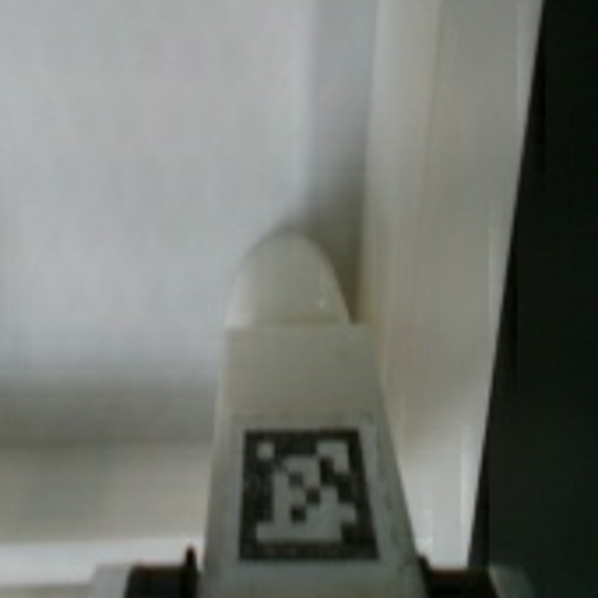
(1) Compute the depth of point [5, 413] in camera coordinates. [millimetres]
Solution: From where the picture was taken, point [5, 413] is about 148 mm away.
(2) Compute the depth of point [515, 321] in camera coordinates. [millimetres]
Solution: From where the picture was taken, point [515, 321] is about 165 mm away.
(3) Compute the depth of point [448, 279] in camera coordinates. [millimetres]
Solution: From where the picture was taken, point [448, 279] is about 130 mm away.
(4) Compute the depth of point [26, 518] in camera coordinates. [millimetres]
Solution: From where the picture was taken, point [26, 518] is about 144 mm away.
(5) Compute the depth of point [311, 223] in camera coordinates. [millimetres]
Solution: From where the picture was taken, point [311, 223] is about 149 mm away.
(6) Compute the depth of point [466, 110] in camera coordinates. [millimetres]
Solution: From where the picture was taken, point [466, 110] is about 121 mm away.
